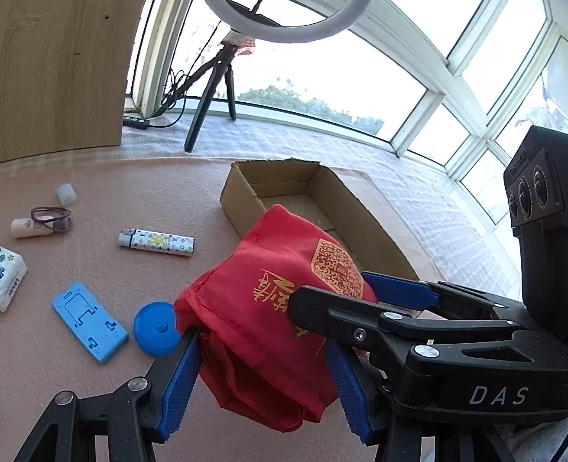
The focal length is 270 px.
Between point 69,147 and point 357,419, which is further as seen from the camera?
point 69,147

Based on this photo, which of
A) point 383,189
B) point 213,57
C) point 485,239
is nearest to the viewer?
point 213,57

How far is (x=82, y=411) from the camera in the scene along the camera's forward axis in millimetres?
50

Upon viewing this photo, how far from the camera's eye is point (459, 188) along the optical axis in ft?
4.59

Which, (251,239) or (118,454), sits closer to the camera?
(118,454)

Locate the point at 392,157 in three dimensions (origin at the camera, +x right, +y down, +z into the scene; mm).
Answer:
(412, -284, 933)

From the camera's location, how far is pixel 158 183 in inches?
12.91

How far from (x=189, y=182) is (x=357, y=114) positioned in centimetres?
66.4

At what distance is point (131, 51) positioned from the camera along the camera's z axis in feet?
0.89

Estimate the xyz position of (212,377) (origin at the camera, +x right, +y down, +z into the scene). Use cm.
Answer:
(-3.4, 6.9, 11.0)

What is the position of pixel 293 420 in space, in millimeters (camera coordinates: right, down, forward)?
(7, 95, 111)

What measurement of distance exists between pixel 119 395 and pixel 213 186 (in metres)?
0.33

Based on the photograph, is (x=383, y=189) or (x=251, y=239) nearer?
(x=251, y=239)

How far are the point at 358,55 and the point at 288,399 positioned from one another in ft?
2.63

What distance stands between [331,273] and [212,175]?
29.4 centimetres

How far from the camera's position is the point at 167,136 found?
1.364 feet

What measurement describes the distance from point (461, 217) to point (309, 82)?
798 millimetres

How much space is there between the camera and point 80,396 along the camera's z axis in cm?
13.3

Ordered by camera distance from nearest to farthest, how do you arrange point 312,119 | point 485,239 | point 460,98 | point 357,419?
point 357,419, point 312,119, point 460,98, point 485,239

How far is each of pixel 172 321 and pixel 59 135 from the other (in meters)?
0.34

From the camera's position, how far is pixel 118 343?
0.17 metres

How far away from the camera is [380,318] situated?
84 mm

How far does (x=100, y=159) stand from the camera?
12.42 inches
